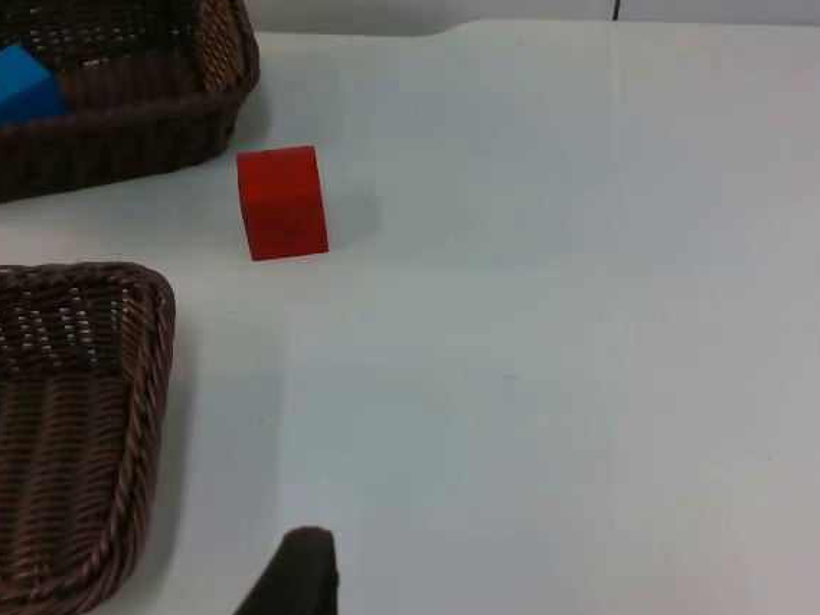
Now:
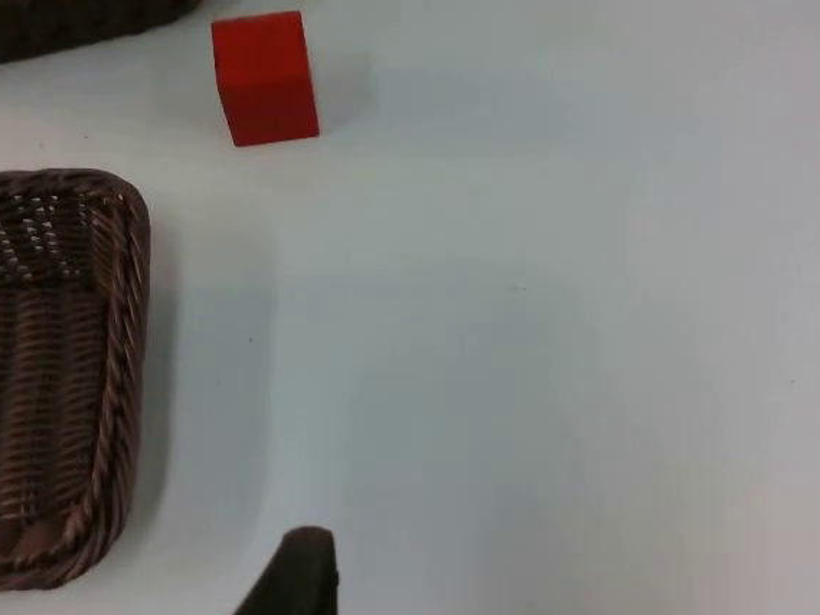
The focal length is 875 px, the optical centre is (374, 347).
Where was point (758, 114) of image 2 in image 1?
[721, 235]
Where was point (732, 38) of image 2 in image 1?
[694, 175]
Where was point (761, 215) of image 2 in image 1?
[730, 316]
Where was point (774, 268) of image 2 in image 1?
[745, 360]
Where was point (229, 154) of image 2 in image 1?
[247, 268]
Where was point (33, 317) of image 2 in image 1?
[60, 398]
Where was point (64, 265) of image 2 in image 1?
[92, 354]
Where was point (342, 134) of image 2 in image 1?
[349, 250]
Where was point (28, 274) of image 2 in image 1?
[58, 361]
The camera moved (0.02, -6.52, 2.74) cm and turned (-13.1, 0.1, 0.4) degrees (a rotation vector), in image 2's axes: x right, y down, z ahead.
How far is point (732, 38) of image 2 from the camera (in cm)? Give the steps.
Match in image 1: (694, 175)
Lens distortion: small
Without the rotation = (694, 175) rotated by (13.1, -0.1, -0.4) degrees = (715, -49)
Shift in y = -49 - 38 = -87 px
Pixels from centre = -49 - 347 = -396 px
Depth = (focal length · move down - pixels from centre · move ahead) / shift = (875 · (-6.52) - (-396) · 2.74) / (-87) = (-5705 - (-1085.04)) / (-87) = -4619.96 / (-87) = 53.1 cm
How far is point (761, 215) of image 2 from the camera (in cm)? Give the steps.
Match in image 1: (730, 316)
Lens distortion: small
Without the rotation = (730, 316) rotated by (13.1, -0.1, -0.4) degrees = (740, 108)
Shift in y = 108 - 215 = -107 px
Pixels from centre = 108 - 347 = -239 px
Depth = (focal length · move down - pixels from centre · move ahead) / shift = (875 · (-6.52) - (-239) · 2.74) / (-107) = (-5705 - (-654.86)) / (-107) = -5050.14 / (-107) = 47.2 cm
